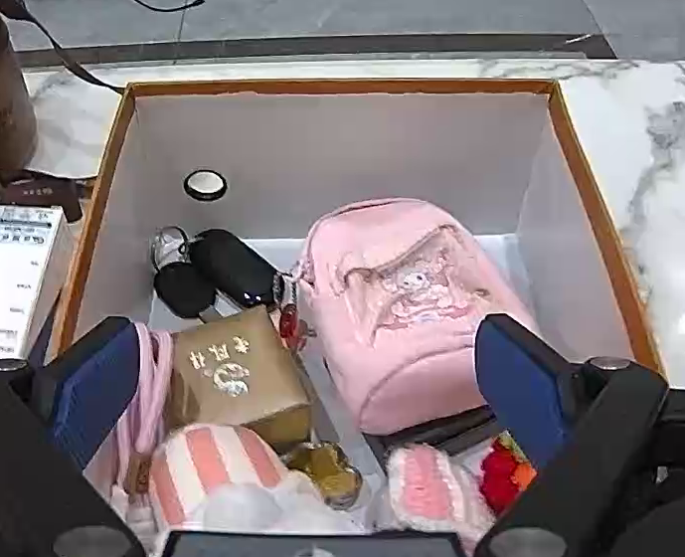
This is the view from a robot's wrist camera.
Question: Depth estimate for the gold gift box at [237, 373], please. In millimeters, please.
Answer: 320 millimeters

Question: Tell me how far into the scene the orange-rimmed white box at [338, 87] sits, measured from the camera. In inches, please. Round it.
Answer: 14 inches

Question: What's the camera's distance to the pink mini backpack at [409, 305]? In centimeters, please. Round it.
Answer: 32 centimeters

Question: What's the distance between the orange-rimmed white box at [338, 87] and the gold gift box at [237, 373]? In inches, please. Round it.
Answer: 6 inches

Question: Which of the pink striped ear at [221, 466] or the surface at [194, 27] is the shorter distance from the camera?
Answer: the pink striped ear at [221, 466]

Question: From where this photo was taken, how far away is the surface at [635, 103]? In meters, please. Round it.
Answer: 0.52 meters

